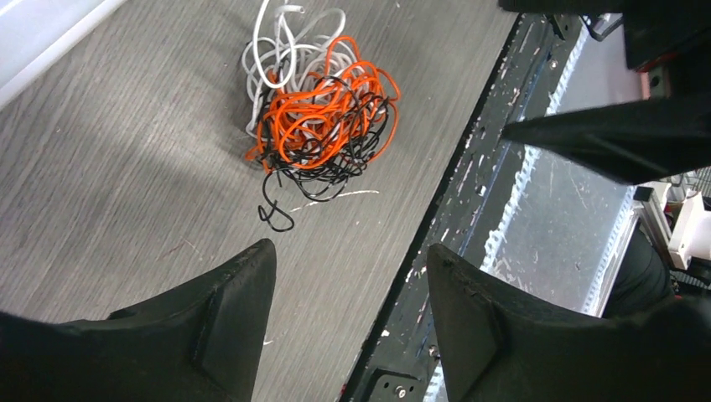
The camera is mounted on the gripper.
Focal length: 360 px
Operator: The spot at (658, 213) — depth?
Robot: 0.723m
Operator: The spot at (363, 243) — depth?
Robot: 0.299m
Operator: The spot at (426, 65) — depth?
Robot: 0.303m
